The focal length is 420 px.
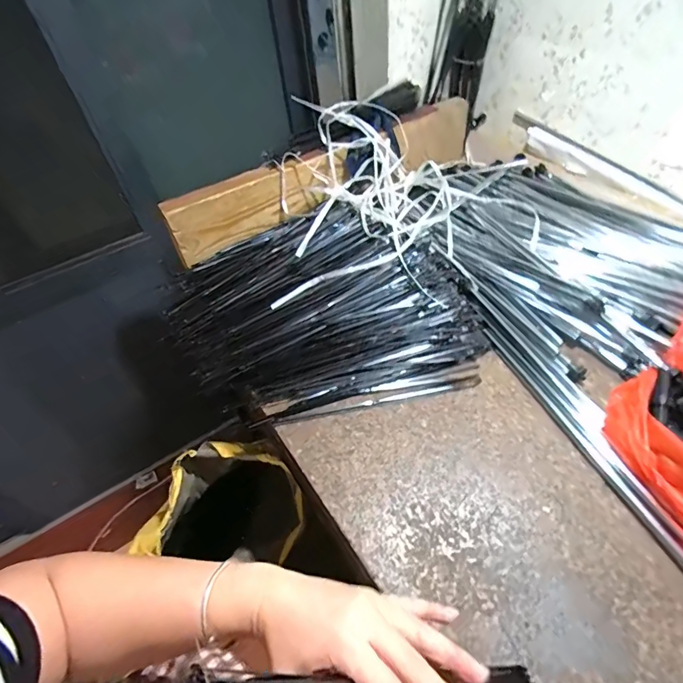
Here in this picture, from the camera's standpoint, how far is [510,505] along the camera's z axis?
1.328 feet

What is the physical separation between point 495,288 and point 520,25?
447 millimetres

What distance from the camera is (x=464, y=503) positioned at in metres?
0.409

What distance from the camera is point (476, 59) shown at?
0.740 meters

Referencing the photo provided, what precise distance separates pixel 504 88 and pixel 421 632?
2.771 ft

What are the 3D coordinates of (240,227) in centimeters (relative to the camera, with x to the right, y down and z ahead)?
(-15.5, -17.5, 64.0)

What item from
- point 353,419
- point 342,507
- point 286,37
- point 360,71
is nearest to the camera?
point 342,507

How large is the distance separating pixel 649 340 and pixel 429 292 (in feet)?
0.839

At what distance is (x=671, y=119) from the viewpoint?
22.42 inches

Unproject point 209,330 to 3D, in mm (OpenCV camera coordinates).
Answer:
(-177, -14, 560)

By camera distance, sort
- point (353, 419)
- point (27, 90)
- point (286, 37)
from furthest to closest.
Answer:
1. point (286, 37)
2. point (27, 90)
3. point (353, 419)

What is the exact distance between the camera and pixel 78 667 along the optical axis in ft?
0.965

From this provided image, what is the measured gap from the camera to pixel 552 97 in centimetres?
68.7

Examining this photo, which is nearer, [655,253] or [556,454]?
[556,454]

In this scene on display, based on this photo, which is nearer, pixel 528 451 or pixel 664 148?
pixel 528 451

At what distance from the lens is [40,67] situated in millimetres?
506

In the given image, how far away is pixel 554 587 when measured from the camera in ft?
1.168

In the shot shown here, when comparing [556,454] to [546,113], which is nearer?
[556,454]

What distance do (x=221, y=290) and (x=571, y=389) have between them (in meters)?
0.469

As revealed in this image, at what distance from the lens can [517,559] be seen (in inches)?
14.69

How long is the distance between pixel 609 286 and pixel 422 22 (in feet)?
1.674

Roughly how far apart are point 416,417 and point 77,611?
0.345 m

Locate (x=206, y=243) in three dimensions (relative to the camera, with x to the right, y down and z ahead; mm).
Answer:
(-203, -147, 630)
